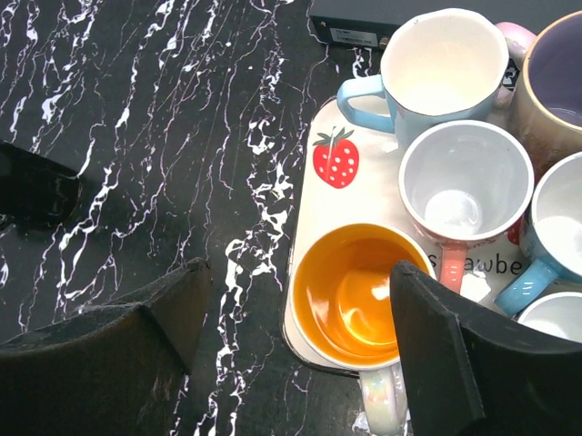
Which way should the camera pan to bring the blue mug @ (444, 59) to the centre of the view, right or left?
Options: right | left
right
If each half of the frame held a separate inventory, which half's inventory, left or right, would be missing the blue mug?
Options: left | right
left
